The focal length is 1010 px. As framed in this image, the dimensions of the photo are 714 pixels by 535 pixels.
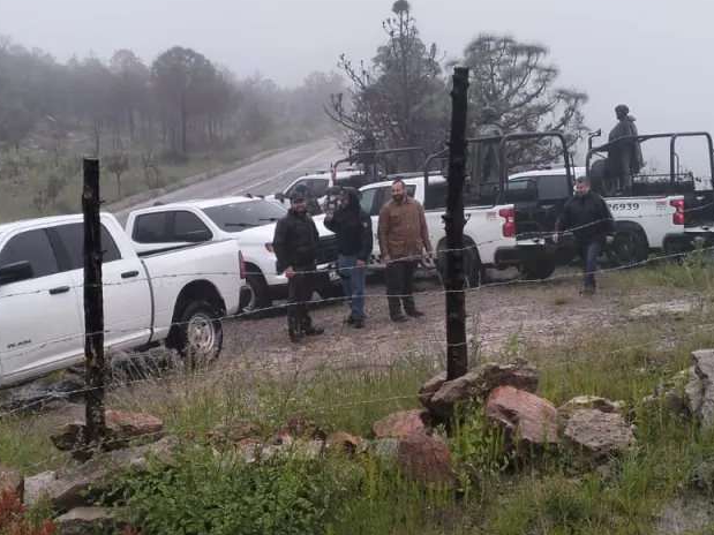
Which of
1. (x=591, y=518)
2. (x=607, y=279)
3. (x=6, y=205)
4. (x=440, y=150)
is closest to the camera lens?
(x=591, y=518)

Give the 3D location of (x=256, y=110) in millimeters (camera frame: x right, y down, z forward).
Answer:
(-5945, -9332, 59089)

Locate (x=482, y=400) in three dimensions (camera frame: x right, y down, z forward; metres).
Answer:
(0.68, 0.72, 5.55)

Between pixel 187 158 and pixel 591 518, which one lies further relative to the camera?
pixel 187 158

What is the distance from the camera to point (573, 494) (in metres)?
4.69

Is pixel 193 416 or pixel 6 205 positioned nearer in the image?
pixel 193 416

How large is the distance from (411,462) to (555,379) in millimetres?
2057

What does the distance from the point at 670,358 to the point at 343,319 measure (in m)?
5.67

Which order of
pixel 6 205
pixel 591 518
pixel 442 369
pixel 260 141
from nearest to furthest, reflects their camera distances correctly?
pixel 591 518
pixel 442 369
pixel 6 205
pixel 260 141

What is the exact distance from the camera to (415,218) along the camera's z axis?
12149 millimetres

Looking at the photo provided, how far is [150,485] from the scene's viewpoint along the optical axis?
444cm

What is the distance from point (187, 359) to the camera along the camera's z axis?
7467 millimetres

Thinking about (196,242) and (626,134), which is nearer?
(196,242)

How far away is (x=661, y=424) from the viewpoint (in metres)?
5.63

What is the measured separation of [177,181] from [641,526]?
35333 millimetres

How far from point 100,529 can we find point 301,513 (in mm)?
856

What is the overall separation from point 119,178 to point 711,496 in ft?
110

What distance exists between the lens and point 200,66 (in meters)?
52.4

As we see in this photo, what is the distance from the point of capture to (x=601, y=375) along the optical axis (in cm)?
680

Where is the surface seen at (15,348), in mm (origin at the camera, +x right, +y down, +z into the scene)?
(-3022, 714, 8924)

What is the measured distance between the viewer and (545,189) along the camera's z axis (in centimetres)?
1606

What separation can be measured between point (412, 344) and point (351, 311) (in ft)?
12.2

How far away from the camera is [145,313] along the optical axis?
33.6ft
